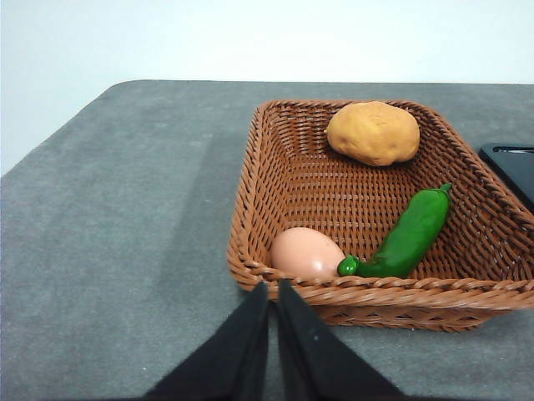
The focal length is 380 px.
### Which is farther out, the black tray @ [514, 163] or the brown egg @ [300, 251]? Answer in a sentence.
My answer is the black tray.

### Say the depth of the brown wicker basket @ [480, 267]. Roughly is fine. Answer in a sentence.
I'd say 263 mm.

